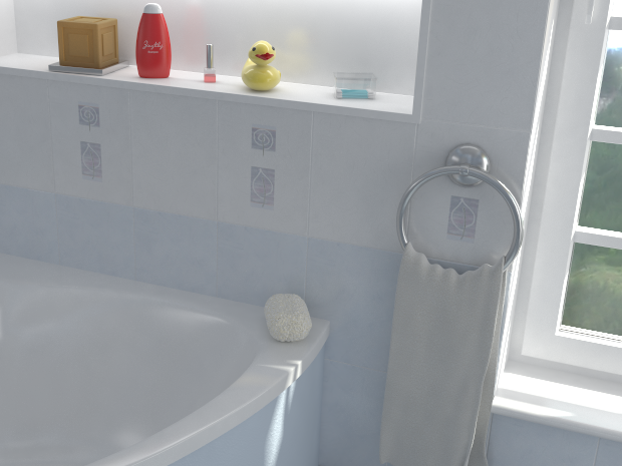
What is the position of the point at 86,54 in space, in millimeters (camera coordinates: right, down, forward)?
(-593, -472, 2341)

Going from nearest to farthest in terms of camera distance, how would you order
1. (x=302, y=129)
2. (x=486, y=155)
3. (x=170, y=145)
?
1. (x=486, y=155)
2. (x=302, y=129)
3. (x=170, y=145)

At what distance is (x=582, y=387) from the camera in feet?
7.42

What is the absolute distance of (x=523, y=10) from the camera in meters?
1.89

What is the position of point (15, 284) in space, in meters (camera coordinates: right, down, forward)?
(-0.82, 0.14, 2.43)

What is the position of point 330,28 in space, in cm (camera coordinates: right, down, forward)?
(5, -51, 225)

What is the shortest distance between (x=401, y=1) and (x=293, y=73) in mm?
338

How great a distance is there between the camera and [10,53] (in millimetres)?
2573

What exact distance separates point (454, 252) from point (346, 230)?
27 centimetres

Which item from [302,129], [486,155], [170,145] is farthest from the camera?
[170,145]

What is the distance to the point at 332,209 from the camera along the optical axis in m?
2.19

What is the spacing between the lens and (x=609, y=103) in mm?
2087

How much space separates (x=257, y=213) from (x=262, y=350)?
36 centimetres

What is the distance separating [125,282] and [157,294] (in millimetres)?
119

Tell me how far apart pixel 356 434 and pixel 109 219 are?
89cm

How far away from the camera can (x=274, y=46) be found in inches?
91.2

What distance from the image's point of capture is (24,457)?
235 centimetres

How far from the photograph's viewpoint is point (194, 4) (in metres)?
2.36

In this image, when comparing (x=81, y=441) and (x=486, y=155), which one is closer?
(x=486, y=155)

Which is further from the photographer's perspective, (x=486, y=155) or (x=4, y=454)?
(x=4, y=454)

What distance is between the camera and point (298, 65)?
2.31 meters

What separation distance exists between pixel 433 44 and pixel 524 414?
0.90 m
